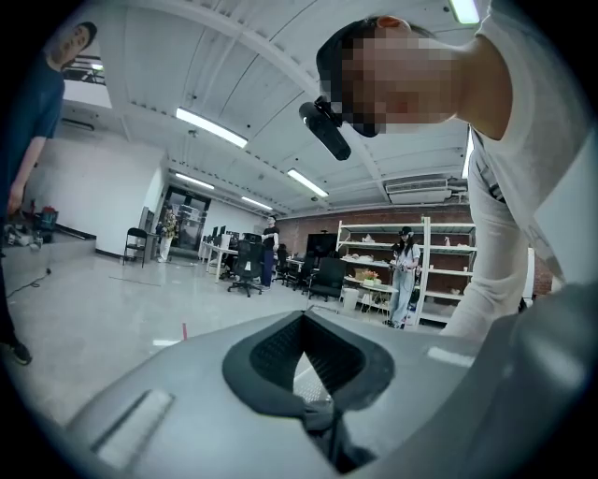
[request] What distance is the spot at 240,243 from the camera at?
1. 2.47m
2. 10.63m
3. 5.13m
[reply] 1. 2.47m
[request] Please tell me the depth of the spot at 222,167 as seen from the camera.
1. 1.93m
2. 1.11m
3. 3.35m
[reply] 3. 3.35m
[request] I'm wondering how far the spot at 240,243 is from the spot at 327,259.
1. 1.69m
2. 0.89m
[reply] 1. 1.69m
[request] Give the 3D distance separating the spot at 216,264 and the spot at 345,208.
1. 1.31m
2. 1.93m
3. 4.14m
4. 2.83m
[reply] 3. 4.14m
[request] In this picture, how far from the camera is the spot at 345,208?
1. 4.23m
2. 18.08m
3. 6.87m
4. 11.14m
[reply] 1. 4.23m
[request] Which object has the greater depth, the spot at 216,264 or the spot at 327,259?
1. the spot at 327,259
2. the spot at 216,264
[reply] 2. the spot at 216,264
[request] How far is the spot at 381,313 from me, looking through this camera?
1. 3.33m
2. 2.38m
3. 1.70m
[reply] 2. 2.38m
